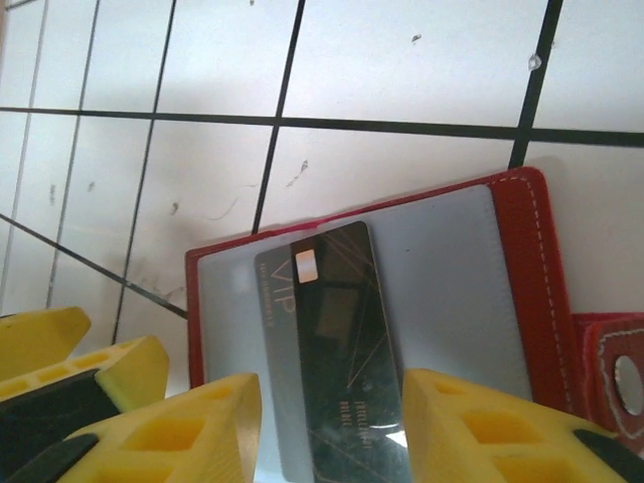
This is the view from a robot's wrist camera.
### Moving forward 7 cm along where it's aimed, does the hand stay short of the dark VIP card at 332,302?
nope

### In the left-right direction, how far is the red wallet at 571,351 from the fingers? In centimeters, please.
6.3 cm to the right

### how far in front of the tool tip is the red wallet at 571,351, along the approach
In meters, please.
0.012 m

